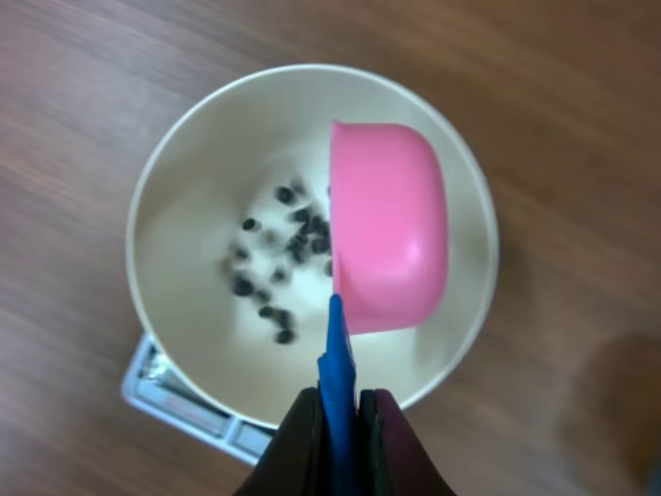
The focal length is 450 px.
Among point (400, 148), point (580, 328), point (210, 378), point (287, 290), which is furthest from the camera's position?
point (580, 328)

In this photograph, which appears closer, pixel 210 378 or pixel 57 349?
pixel 210 378

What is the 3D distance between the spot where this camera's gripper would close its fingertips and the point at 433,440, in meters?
0.239

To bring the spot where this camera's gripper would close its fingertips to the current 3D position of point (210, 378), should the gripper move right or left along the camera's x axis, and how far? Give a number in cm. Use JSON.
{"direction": "left", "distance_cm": 6.1}

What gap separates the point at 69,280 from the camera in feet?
1.029

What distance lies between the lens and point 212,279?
0.845 feet

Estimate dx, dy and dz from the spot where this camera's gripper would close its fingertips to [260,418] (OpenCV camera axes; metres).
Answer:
(-0.035, 0.043, 0.111)

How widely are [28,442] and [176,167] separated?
24.1cm

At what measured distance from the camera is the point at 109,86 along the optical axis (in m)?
0.312

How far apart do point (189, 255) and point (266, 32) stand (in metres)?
0.168

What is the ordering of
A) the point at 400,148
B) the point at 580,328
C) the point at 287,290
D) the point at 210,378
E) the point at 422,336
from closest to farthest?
the point at 400,148, the point at 210,378, the point at 422,336, the point at 287,290, the point at 580,328

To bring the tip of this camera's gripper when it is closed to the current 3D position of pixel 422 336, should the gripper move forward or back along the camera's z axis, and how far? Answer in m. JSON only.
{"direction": "forward", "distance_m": 0.145}

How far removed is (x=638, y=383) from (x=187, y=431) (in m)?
0.306

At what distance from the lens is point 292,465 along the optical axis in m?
0.063

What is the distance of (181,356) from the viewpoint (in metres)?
0.213

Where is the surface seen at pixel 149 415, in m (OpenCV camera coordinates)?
(-0.124, 0.115, 0.311)

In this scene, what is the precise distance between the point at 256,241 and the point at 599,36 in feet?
0.890

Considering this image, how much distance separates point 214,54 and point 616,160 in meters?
0.286

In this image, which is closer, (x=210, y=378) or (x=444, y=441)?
(x=210, y=378)

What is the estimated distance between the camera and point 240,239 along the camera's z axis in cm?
26.9

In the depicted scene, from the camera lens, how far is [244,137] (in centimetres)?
23.9

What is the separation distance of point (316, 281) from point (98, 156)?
0.179 meters

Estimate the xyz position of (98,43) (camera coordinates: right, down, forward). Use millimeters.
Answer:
(-160, -142, 313)

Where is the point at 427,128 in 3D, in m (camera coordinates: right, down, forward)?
(0.046, -0.056, 0.207)

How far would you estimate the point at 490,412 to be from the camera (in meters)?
0.301

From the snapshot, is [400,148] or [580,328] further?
[580,328]

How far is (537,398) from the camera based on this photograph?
300 millimetres
